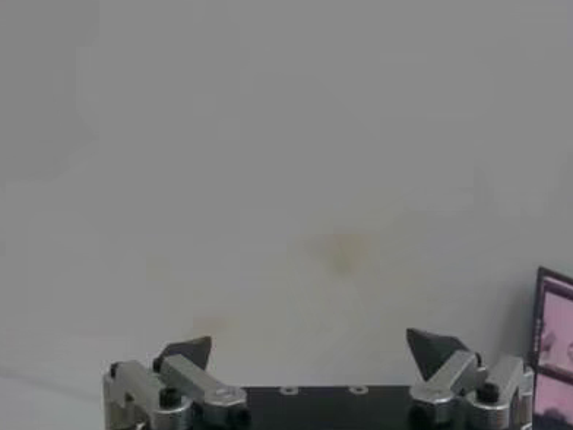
Give an estimate of the distance between pixel [240, 243] and pixel [255, 78]. Answer in cm. Format: JSON
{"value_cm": 25.4}
Give an estimate of the distance between pixel [456, 157] and pixel [40, 37]. Answer in cm. Format: JSON
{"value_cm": 67.4}
Give an estimate of the distance between pixel [284, 88] and pixel [114, 3]. Answer in cm. Format: JSON
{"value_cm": 28.7}
